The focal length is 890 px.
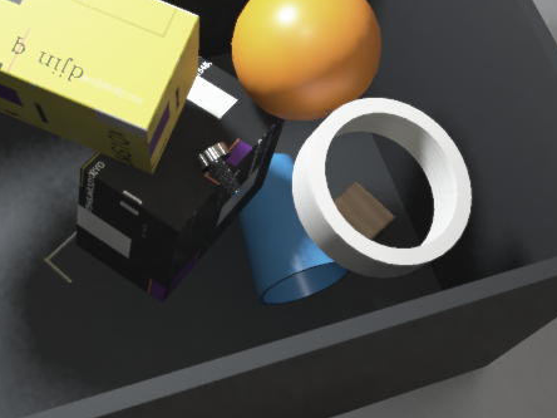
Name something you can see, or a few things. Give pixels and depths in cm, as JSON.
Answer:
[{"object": "bolt", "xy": [220, 166], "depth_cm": 48.2}, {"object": "box", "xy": [54, 45], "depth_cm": 41.9}]

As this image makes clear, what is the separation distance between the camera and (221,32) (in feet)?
2.208

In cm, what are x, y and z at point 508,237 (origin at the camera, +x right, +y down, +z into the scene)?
(14.0, 1.8, 54.9)

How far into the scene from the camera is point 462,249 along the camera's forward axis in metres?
0.605

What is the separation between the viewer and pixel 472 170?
57.0cm

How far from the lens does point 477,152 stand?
0.560 meters

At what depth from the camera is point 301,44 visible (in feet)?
1.529

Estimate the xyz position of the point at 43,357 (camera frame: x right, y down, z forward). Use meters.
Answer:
(-0.153, 0.096, 0.572)

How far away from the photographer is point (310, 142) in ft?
1.520

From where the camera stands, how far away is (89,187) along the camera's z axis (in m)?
0.484

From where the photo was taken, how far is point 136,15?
427mm
